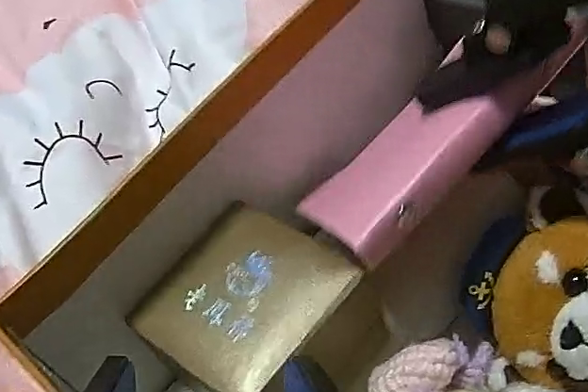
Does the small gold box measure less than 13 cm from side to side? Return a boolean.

True

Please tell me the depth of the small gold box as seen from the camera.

Its depth is about 21.0 cm.

